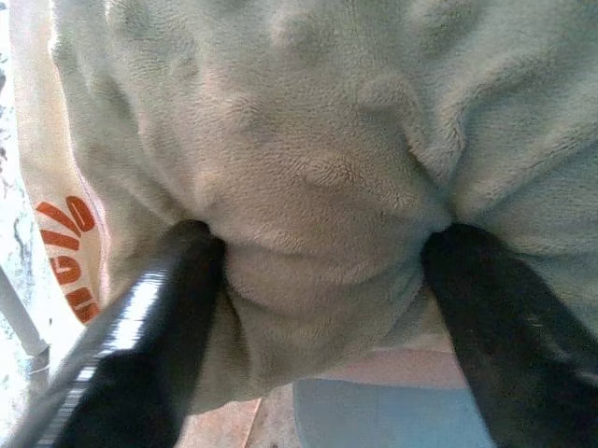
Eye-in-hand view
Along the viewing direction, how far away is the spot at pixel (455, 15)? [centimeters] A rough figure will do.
Looks like 6cm.
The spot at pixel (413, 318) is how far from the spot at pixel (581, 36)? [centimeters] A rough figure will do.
Somewhere around 7cm.
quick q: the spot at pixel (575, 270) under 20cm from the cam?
Yes.
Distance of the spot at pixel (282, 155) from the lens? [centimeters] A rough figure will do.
It's 7cm away.
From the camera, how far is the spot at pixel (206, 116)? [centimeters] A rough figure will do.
The camera is 7cm from the spot at pixel (206, 116).
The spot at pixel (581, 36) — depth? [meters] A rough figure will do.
Approximately 0.06m.
